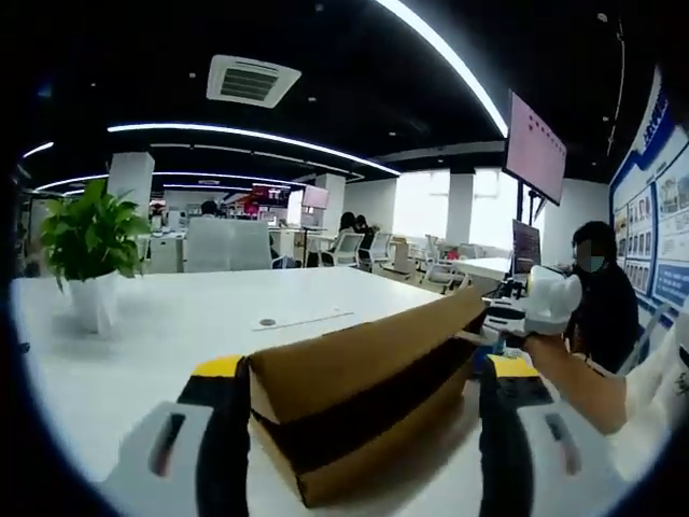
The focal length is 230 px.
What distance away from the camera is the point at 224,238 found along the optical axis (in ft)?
3.224

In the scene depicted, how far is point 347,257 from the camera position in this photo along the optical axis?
11.119 feet

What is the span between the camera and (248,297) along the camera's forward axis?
0.648 meters

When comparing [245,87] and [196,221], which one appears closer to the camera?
[196,221]

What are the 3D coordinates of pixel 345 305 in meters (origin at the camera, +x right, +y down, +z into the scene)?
(-0.050, 0.138, 0.706)

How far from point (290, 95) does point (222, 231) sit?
2.360 m

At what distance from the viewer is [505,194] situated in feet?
12.371

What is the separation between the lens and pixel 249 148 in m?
4.177

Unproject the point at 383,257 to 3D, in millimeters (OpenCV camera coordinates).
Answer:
(401, -65, 3926)

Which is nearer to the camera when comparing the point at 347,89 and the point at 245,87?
the point at 245,87

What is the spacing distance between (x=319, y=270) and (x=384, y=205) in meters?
4.871

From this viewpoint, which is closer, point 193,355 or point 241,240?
point 193,355

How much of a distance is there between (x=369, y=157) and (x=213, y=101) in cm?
362.6

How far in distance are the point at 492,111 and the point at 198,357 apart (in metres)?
3.174

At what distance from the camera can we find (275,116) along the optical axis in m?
2.772

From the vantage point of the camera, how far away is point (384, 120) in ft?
10.003

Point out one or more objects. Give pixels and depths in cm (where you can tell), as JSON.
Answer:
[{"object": "bench", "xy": [183, 323], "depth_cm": 39.8}, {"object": "box", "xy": [355, 415]}]

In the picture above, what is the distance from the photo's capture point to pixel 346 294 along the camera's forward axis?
81.4 centimetres
